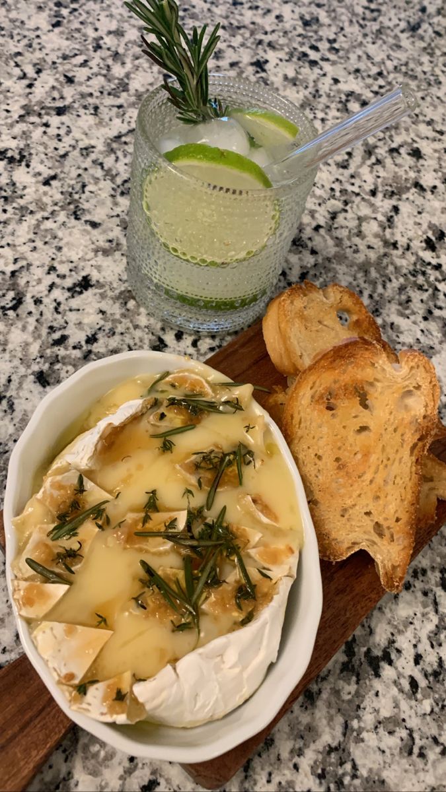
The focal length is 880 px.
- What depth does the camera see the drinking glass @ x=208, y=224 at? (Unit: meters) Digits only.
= 0.374
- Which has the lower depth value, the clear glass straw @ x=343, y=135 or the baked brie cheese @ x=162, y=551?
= baked brie cheese
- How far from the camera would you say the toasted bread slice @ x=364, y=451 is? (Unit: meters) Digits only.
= 0.377
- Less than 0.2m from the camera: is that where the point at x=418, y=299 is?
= no
